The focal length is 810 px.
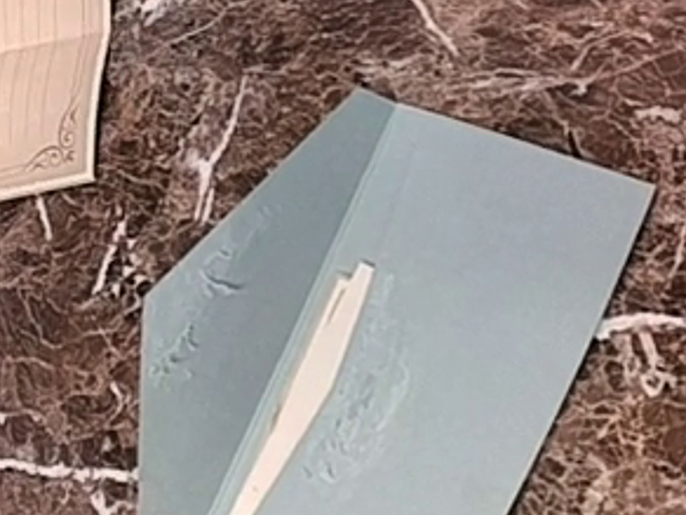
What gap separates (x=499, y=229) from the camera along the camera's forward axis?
277mm

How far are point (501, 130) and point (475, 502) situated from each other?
0.131 metres

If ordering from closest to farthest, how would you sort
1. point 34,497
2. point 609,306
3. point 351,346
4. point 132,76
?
point 609,306, point 351,346, point 34,497, point 132,76

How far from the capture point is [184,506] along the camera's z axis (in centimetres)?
31.1

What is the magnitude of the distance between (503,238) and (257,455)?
12.6 cm

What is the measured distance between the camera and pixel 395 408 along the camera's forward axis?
0.280m

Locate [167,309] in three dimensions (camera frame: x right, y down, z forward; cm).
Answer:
(-6.6, 2.0, 30.0)

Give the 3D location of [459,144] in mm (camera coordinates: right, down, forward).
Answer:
(43, -41, 294)

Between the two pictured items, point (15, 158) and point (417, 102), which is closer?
point (417, 102)

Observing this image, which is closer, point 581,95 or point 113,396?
point 581,95

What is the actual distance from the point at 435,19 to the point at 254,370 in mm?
157

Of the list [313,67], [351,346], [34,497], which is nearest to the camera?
[351,346]

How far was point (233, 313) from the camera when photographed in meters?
0.305

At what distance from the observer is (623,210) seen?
25.5 cm

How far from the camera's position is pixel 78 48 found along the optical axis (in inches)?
16.95

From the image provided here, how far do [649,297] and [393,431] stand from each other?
0.325 feet

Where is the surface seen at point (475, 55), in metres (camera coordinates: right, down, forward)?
(0.051, -0.077, 0.300)

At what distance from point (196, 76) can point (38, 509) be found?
0.231 metres

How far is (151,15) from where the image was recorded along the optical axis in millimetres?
415

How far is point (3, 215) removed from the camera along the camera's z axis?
0.447 metres

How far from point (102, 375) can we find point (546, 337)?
0.215m

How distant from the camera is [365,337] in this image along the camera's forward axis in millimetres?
294

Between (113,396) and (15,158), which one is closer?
(113,396)
